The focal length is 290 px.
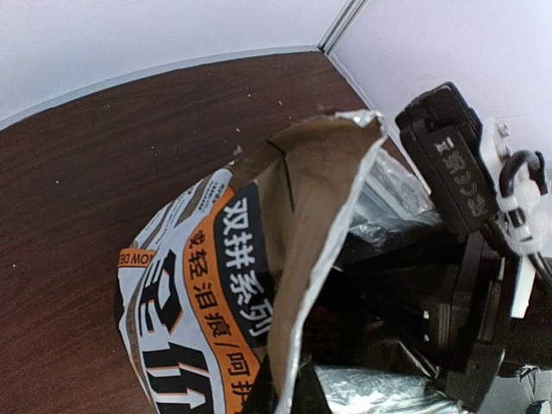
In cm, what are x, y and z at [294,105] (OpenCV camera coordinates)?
(2.1, -20.5, 51.4)

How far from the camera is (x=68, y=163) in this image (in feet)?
1.035

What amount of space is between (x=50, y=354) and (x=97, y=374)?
62 millimetres

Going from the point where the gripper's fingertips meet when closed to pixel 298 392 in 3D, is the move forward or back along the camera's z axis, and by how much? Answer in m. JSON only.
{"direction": "back", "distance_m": 0.025}

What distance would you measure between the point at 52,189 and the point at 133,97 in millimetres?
190

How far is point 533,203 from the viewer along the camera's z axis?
6.6 cm

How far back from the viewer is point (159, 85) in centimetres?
41.6

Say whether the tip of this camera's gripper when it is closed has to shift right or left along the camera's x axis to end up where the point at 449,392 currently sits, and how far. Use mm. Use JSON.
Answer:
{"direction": "right", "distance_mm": 77}

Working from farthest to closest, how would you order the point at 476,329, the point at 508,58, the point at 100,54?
1. the point at 508,58
2. the point at 100,54
3. the point at 476,329

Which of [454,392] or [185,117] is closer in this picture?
[454,392]

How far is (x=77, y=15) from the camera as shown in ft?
0.841

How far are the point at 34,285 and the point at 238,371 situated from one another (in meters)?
0.317

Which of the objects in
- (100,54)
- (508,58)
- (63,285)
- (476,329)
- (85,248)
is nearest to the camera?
(476,329)

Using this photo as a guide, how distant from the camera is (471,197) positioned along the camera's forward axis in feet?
0.283

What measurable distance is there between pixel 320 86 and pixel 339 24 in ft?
0.657

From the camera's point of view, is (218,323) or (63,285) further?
(63,285)

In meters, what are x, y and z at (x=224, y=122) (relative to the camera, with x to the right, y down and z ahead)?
(-0.093, -0.147, 0.438)

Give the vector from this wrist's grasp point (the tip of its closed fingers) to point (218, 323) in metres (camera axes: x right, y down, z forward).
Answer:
(-0.025, -0.014, 0.007)

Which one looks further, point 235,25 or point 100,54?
point 235,25

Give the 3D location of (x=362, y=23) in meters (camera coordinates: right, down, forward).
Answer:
(0.187, -0.453, 0.566)

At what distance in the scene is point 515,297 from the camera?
0.088 meters

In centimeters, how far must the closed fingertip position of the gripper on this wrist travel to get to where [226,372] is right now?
2.4

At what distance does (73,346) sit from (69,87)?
381 millimetres

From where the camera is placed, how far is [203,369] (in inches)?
4.11

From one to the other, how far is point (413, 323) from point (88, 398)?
335 millimetres

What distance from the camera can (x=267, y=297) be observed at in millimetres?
91

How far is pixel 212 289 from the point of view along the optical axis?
0.339 feet
